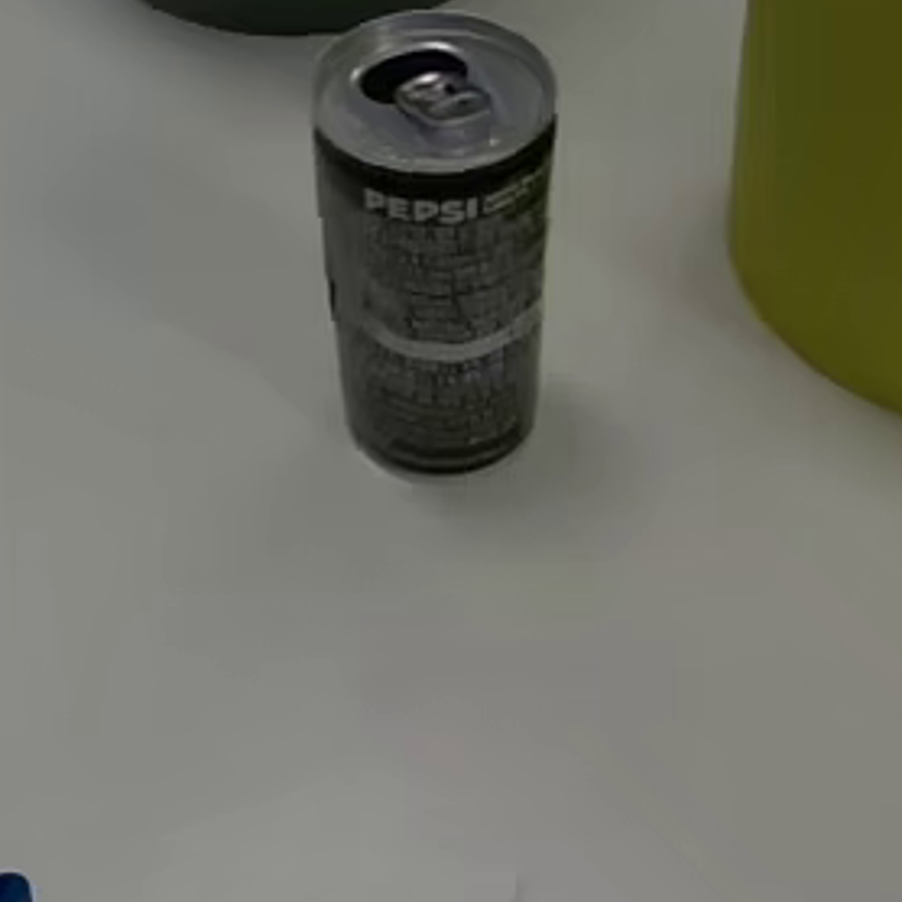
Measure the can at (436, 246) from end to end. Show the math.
Real size: about 11.0 cm
Edges: (436, 14), (436, 475)
Apparent size = 475 - 14 = 461 px
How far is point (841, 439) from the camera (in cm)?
34.7
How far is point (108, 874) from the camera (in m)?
0.263
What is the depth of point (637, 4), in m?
0.460
